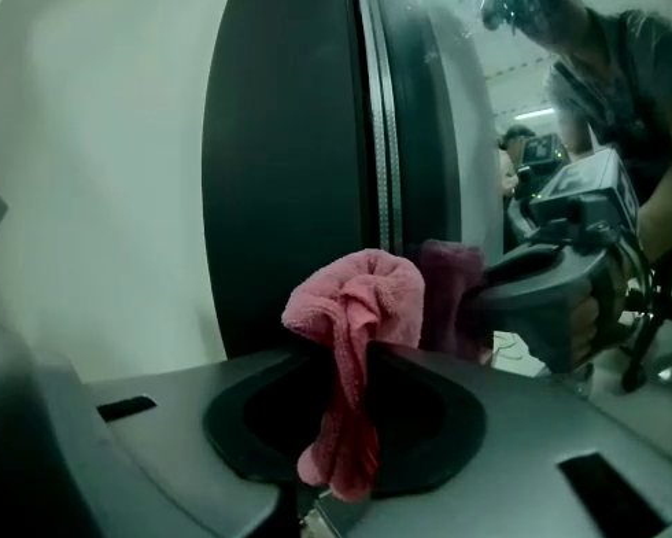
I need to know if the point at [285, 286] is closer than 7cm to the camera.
Nope
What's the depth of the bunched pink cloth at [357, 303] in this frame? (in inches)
3.8in
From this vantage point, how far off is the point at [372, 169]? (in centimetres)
12.4cm
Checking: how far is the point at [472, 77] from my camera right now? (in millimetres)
221mm
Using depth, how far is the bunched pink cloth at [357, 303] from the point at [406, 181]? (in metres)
0.100m
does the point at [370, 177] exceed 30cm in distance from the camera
Nope
